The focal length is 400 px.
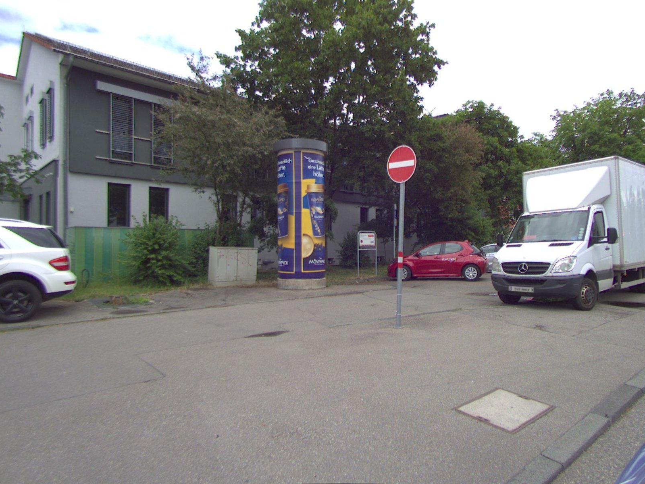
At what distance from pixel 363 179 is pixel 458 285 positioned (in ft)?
17.9

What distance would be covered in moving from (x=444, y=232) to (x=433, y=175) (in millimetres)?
5301

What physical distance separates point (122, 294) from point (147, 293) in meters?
0.58

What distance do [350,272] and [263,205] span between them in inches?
184

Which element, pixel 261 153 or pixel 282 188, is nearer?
pixel 282 188

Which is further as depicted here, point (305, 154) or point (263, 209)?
point (263, 209)

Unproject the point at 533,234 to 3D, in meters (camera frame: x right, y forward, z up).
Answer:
(5.11, 9.44, 0.17)

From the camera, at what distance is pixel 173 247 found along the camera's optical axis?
40.9ft

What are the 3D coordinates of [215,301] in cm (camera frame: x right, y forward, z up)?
(-255, 973, -136)

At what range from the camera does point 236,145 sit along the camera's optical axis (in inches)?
436

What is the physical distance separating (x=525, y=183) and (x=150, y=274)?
1097 centimetres

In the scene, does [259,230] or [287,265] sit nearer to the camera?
[287,265]

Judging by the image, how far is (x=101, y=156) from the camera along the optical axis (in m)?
15.2

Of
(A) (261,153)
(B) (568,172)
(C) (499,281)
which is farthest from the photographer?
(A) (261,153)

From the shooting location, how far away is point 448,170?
733 inches

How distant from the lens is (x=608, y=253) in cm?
880

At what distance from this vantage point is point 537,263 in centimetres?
817

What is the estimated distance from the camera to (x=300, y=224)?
11.4 meters

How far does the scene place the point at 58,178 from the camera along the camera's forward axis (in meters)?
14.4

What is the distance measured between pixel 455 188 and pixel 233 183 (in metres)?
10.6

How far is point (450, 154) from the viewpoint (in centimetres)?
1814

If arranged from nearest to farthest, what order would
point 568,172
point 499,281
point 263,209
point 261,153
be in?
point 499,281 → point 568,172 → point 261,153 → point 263,209

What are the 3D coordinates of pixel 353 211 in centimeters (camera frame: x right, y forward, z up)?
(192, 2458, 181)
